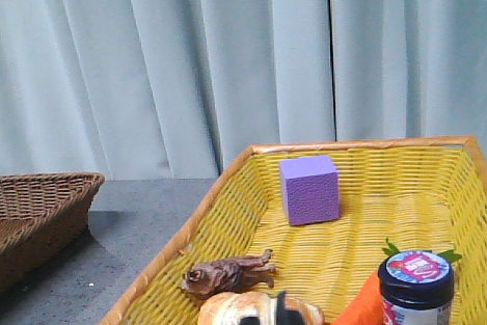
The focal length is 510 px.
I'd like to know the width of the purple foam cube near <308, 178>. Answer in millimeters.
62 millimeters
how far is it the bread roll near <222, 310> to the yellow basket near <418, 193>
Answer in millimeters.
349 millimeters
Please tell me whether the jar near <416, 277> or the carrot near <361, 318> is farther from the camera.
The carrot
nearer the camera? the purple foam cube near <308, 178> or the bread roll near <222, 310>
The bread roll
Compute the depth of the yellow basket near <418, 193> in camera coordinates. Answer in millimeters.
629 millimeters
